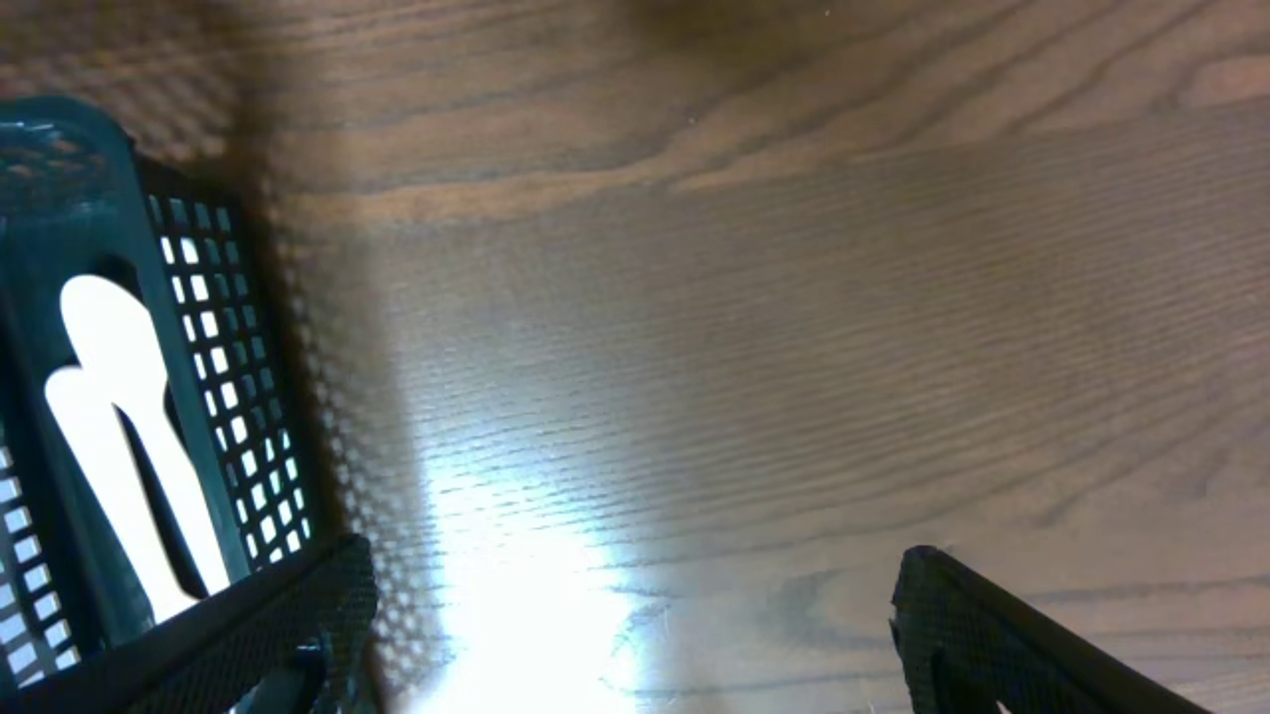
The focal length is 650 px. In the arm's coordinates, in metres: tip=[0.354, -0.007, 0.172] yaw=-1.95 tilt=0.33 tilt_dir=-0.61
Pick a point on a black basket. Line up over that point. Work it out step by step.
Black basket: at (76, 603)
Going straight down, the gripper lands at: (597, 388)
Error right in the picture ≈ -0.213 m
Error up in the picture ≈ -0.087 m
Picture right, in the arm's axes = (cos(yaw), sin(yaw)) = (cos(-1.95), sin(-1.95)) = (-0.370, -0.929)
Picture up, in the arm's axes = (-sin(yaw), cos(yaw)) = (0.929, -0.370)
Move = error right × picture right + error up × picture up = -0.213 × (-0.370, -0.929) + (-0.087) × (0.929, -0.370) = (-0.002, 0.230) m
Target = tip + move = (0.354, -0.007) + (-0.002, 0.230) = (0.352, 0.223) m
Distance to move = √((-0.002)² + 0.230²) = 0.230 m
Already lined up (within 0.02 m)? 0.230 ≥ 0.02, so no
